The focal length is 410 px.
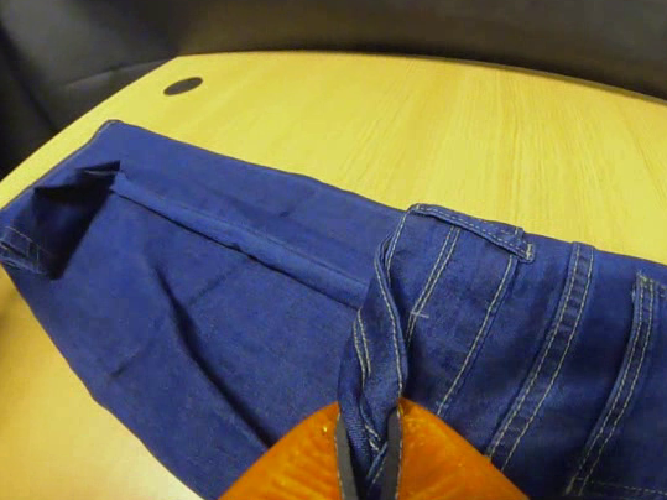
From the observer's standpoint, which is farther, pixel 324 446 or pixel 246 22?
pixel 246 22

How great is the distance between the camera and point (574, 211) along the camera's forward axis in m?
0.249

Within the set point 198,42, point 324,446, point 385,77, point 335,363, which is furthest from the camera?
point 198,42

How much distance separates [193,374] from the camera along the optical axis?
0.570ft

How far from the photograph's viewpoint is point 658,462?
0.094m

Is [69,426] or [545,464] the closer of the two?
[545,464]

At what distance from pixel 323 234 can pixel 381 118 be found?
0.662ft

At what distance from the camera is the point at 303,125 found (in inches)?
14.58

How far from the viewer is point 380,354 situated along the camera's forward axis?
156mm

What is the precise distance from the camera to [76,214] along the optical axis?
26.5 centimetres

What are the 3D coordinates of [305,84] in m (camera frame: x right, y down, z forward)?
(-0.038, -0.225, 0.441)

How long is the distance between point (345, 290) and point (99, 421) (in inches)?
6.42

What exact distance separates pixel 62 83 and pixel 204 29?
436mm

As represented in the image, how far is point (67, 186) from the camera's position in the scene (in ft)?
0.859

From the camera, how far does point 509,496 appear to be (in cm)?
7.2

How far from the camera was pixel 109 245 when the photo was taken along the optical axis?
9.87 inches

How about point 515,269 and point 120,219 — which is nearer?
point 515,269

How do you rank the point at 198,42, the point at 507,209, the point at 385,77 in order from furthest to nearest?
the point at 198,42, the point at 385,77, the point at 507,209

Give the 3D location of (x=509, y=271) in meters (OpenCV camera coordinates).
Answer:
(0.081, 0.012, 0.172)

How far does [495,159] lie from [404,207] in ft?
0.333

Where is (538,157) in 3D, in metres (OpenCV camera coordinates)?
(0.173, -0.088, 0.296)

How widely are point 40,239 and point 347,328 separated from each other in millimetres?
239

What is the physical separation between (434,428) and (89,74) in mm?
894
